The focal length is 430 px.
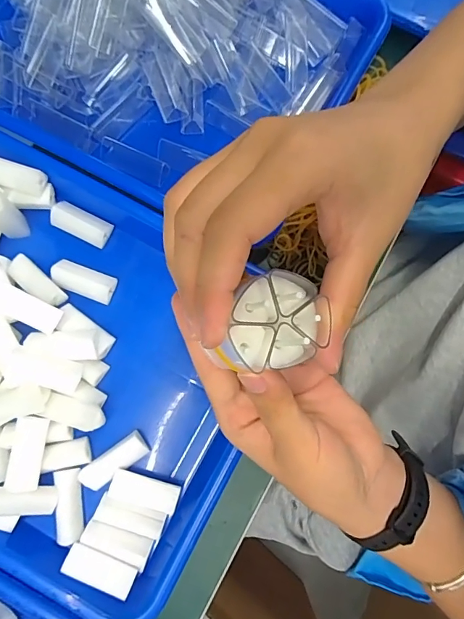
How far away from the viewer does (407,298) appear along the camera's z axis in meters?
0.367

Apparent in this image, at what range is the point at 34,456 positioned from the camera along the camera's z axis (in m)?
0.293

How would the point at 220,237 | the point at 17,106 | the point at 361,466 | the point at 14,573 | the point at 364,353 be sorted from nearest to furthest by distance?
the point at 220,237
the point at 361,466
the point at 14,573
the point at 17,106
the point at 364,353

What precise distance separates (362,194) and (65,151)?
0.247 meters

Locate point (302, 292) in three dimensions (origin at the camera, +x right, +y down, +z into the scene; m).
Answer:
(0.029, -0.007, 0.172)

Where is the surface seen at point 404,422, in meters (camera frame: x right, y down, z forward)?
(0.149, 0.097, 0.366)

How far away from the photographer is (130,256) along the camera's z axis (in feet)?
1.083

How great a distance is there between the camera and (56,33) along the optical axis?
1.111 feet

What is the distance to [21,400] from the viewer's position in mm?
279

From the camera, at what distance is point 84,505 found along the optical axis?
29.2 cm

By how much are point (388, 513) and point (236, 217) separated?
0.194 meters

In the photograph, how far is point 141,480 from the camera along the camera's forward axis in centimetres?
28.6

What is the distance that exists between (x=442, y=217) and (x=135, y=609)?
0.351m

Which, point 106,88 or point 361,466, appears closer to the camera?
point 361,466

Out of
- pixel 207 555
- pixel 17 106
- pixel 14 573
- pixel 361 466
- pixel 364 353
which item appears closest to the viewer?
pixel 361 466

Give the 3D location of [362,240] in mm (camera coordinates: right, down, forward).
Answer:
(53, -28, 172)

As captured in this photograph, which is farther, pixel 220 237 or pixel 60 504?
pixel 60 504

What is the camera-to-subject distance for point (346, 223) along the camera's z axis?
169 millimetres

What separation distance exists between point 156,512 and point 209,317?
0.622 ft

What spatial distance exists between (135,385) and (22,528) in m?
0.117

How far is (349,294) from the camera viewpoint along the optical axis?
0.565 feet

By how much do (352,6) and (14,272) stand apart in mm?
340

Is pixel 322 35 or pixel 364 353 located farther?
pixel 364 353
